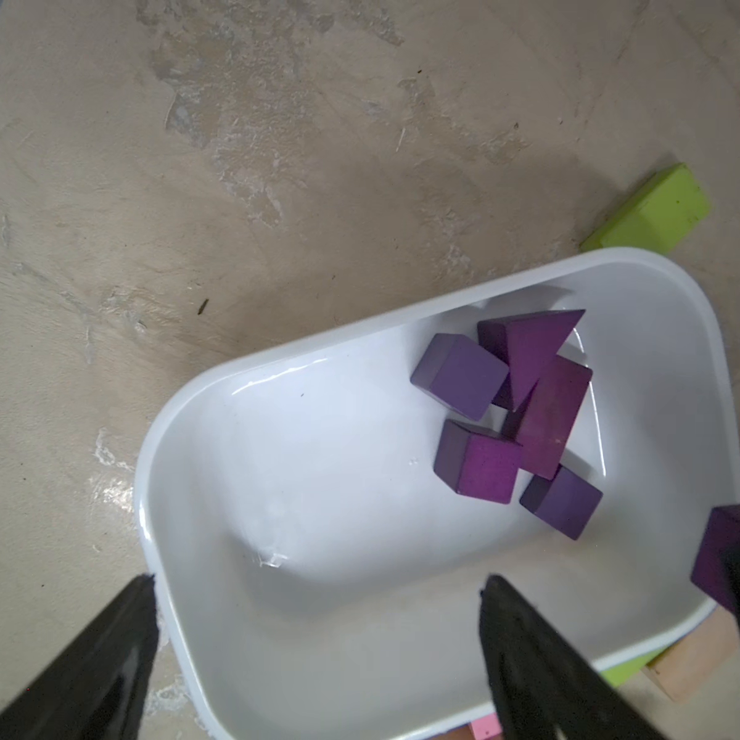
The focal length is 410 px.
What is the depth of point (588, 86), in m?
0.22
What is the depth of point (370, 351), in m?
0.22
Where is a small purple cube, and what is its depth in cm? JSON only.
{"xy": [478, 458], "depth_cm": 20.0}
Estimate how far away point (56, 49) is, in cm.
19.8
